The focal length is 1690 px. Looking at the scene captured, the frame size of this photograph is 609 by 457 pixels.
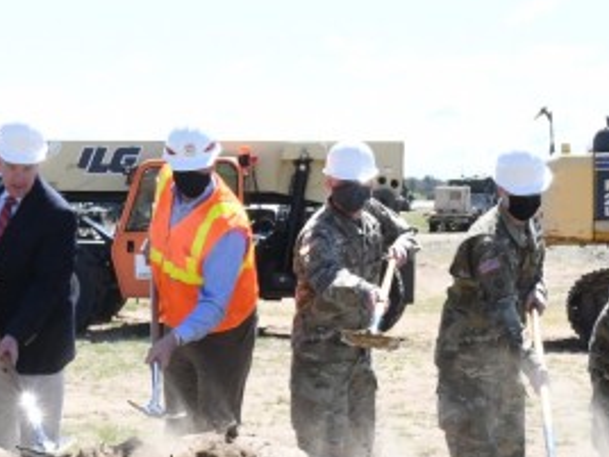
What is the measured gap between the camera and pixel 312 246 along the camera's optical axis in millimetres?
7336

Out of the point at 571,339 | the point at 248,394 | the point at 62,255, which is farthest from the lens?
the point at 571,339

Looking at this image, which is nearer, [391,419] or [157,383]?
[157,383]

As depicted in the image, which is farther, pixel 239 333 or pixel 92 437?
pixel 92 437

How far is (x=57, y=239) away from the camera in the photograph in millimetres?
7094

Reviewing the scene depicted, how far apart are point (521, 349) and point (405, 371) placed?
8.49 meters

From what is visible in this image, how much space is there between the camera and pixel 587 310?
18.0m

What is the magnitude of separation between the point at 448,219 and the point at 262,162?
3210cm

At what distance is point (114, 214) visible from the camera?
21952 millimetres

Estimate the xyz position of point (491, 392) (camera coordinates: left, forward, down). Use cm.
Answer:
(-84, 765, 74)

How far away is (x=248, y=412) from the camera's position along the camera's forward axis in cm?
1302

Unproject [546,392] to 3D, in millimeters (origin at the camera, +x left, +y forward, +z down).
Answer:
(-1015, 7179, 689)

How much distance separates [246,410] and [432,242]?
29.8m

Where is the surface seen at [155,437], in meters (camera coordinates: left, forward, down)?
(0.63, 7.10, 0.89)

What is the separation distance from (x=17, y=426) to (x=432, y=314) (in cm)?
1565

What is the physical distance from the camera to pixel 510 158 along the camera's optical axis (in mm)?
7534

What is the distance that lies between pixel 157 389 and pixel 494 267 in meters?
1.59

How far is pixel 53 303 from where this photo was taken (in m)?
7.10

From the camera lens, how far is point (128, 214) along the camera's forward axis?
18.3 m

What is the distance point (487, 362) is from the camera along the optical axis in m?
7.62

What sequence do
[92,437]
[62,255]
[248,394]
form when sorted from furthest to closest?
[248,394] → [92,437] → [62,255]

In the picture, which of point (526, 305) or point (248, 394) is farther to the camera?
point (248, 394)

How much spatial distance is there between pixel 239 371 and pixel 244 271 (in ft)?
1.48
